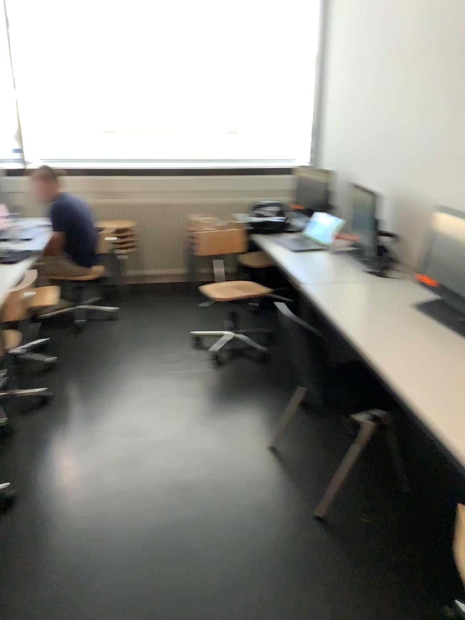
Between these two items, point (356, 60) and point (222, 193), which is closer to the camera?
point (356, 60)

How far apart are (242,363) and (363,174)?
184 cm

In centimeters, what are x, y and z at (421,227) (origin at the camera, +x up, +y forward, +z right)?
(46, 317, 117)

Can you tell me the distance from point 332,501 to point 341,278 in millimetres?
1249

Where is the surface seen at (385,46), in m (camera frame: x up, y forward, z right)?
(1.85, 3.72, 1.11)

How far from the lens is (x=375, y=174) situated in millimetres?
3865

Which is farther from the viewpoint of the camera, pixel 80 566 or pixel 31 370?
pixel 31 370

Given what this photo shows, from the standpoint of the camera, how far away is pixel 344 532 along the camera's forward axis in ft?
6.78

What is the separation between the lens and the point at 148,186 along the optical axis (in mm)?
4816

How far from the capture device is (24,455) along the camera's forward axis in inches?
98.6

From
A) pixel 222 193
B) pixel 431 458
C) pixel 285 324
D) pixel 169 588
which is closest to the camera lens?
pixel 169 588

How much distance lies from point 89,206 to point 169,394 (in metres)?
2.19

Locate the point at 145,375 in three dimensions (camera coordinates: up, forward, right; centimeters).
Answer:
(-46, 331, -55)

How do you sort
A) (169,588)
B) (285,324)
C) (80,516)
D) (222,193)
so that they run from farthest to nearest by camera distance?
(222,193), (285,324), (80,516), (169,588)

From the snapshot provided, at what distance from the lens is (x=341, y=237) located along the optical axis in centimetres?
372

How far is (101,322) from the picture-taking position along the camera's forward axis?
4.05 m

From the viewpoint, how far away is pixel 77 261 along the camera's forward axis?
13.1 feet

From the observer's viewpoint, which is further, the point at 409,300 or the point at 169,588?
the point at 409,300

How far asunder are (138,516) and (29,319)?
125 cm

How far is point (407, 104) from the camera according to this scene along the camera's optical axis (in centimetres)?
337

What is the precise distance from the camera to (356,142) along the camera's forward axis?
4.28m

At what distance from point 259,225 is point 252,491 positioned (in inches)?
101

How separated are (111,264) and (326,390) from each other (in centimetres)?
235
